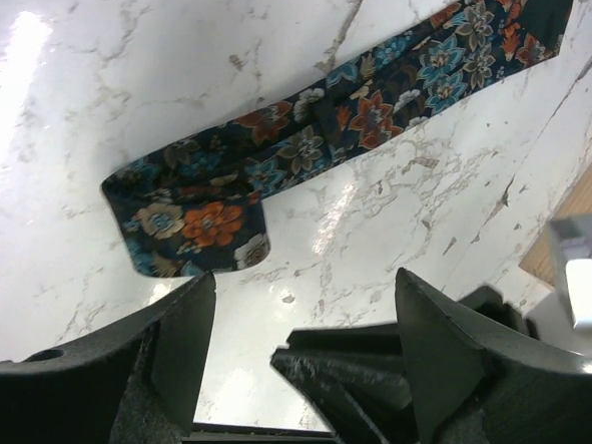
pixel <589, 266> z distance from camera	148mm
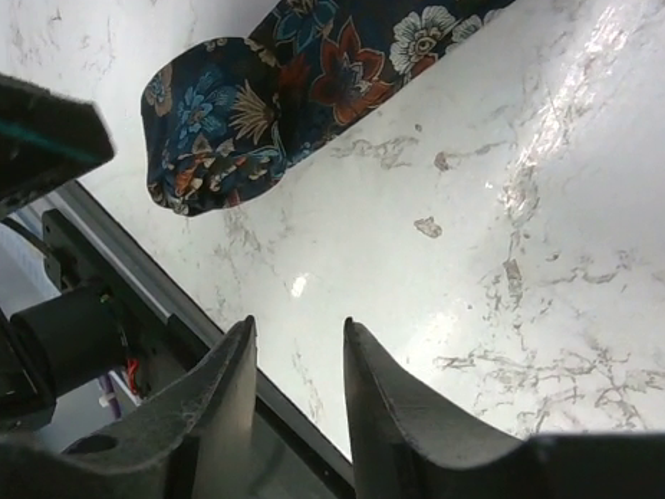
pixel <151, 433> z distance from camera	77mm
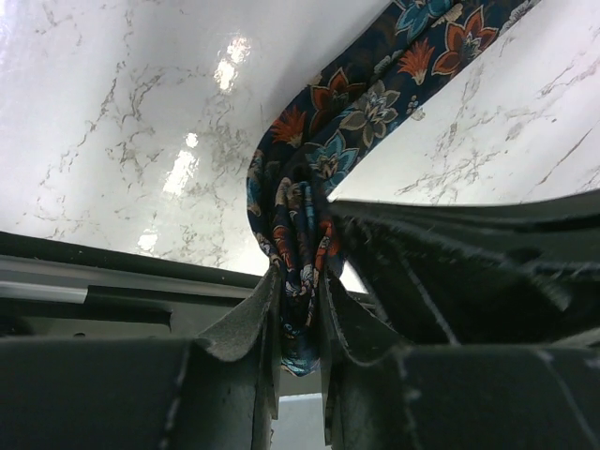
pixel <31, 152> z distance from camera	148mm
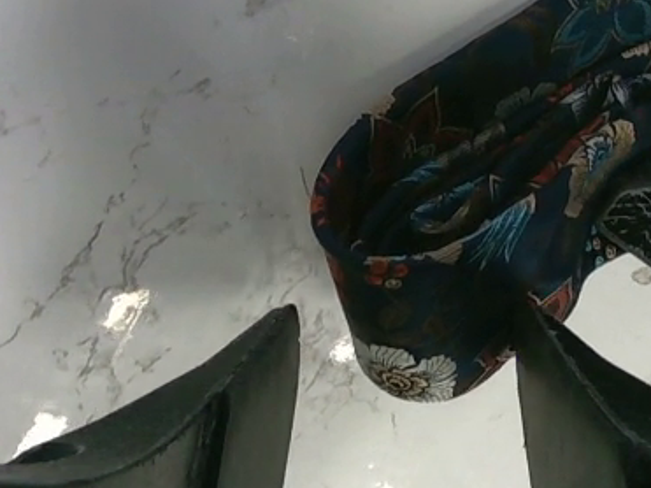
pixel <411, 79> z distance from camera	146mm
